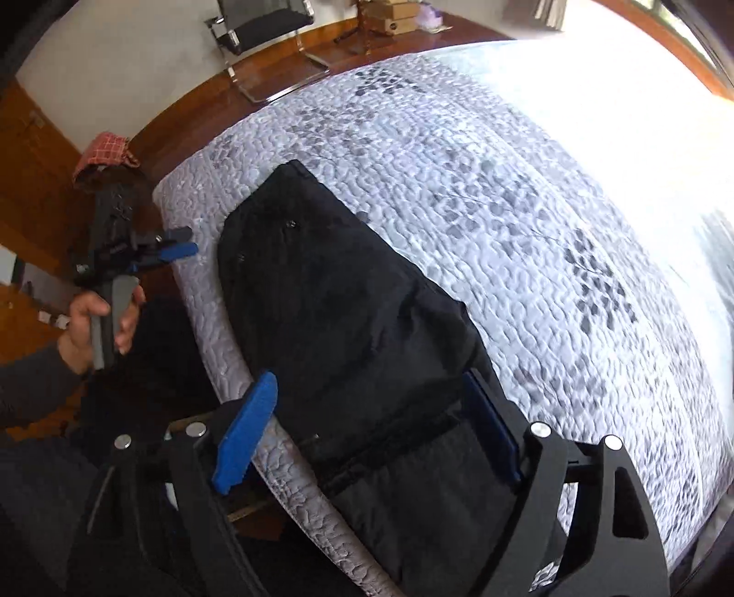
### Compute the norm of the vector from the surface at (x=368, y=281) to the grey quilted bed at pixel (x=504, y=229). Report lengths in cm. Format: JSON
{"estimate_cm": 22.1}

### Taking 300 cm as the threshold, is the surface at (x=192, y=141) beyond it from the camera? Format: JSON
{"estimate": false}

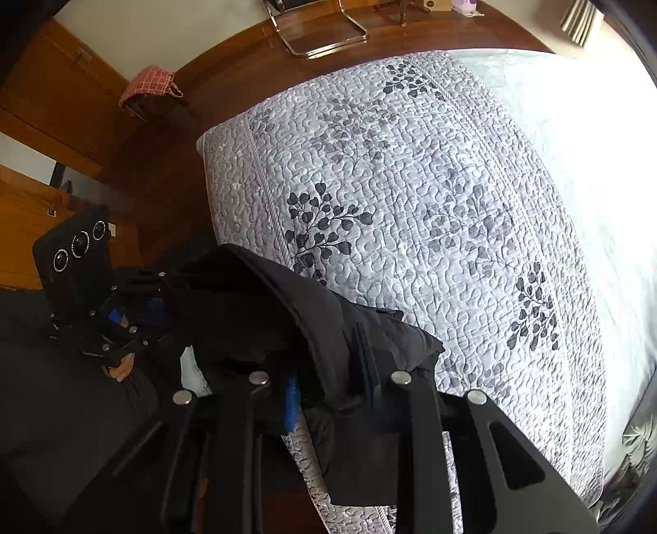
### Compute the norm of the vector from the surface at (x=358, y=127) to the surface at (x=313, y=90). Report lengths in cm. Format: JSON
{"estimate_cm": 17.7}

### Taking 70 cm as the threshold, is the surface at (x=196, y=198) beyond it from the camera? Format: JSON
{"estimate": true}

